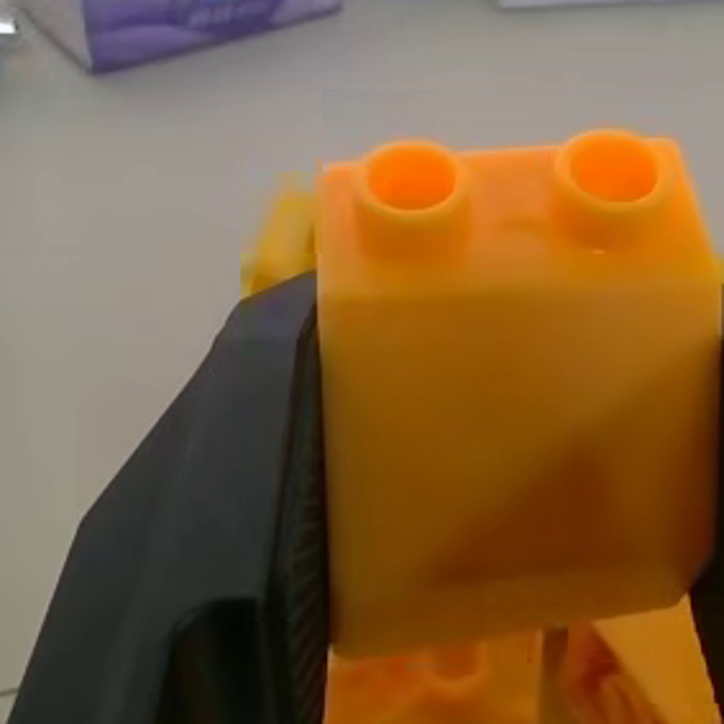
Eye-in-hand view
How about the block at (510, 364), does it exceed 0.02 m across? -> yes
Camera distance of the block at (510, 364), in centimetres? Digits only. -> 7.8
